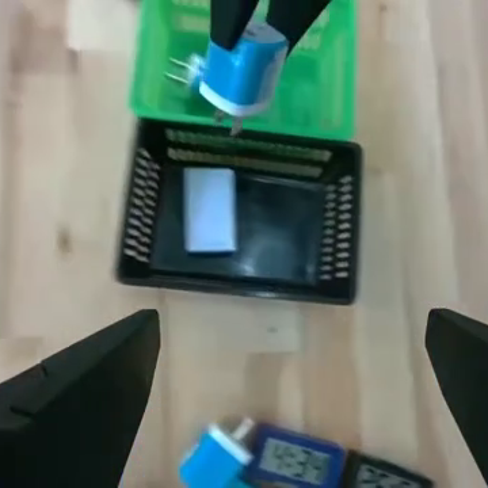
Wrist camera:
In this picture, the flat dark-blue rectangle is positioned, with respect to the teal block near (214, 458), to the right.
Measured against the flat dark-blue rectangle, the white block near (210, 210) falls to the left in the image.
Looking at the image, the white block near (210, 210) is positioned relative to the flat dark-blue rectangle in this vertical direction: up.
Sliding the teal block near (214, 458) over to the white block near (210, 210) would move it in the image in this vertical direction: up.
